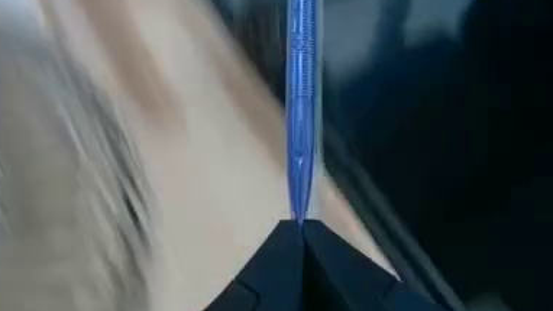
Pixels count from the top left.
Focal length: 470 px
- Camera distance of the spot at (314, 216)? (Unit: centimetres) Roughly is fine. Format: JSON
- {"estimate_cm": 25}
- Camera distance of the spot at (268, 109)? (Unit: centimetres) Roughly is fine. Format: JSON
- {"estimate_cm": 29}
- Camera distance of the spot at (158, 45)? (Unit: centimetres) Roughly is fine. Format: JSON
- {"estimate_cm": 30}
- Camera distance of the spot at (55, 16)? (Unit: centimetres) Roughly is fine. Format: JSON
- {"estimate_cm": 30}
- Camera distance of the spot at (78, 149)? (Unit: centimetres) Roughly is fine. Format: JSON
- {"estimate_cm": 25}
